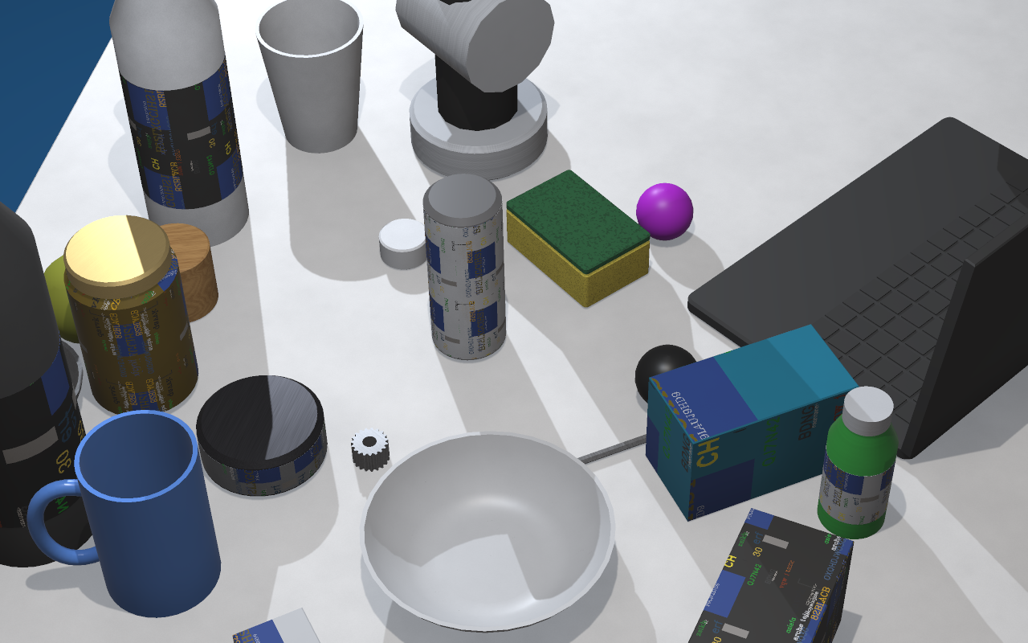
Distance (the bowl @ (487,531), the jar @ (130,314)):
0.27 m
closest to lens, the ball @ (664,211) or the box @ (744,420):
the box
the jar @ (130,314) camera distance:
1.25 m
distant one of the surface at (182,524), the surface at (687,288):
the surface at (687,288)
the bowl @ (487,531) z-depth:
1.25 m
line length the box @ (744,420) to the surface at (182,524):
0.35 m
